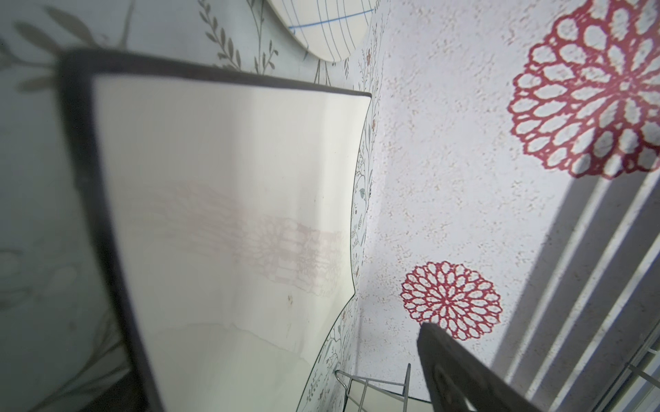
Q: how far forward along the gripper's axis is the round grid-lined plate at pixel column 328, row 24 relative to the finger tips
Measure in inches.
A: About 5 inches, forward only.
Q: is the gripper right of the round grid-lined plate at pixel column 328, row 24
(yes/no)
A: No.
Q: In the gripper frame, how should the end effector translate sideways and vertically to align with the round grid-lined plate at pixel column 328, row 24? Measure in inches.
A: You'd move 1 inch right and 5 inches up.
